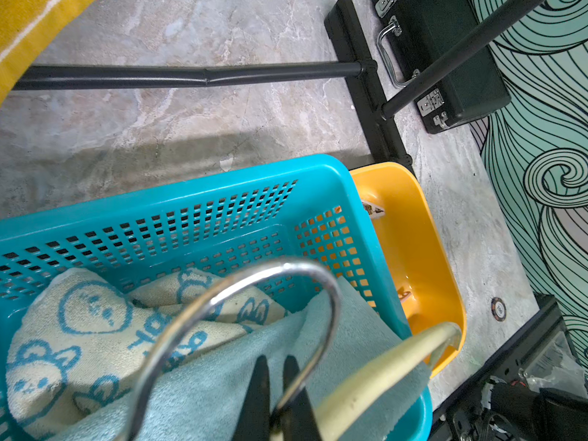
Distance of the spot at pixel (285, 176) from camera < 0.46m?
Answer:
yes
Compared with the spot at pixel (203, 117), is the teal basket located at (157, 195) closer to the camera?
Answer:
yes
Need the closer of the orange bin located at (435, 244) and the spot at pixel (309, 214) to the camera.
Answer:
the spot at pixel (309, 214)
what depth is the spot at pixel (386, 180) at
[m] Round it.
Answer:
~0.37m
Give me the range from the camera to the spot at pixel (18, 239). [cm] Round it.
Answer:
~13cm
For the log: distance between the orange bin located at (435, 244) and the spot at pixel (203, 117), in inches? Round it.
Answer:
~14in
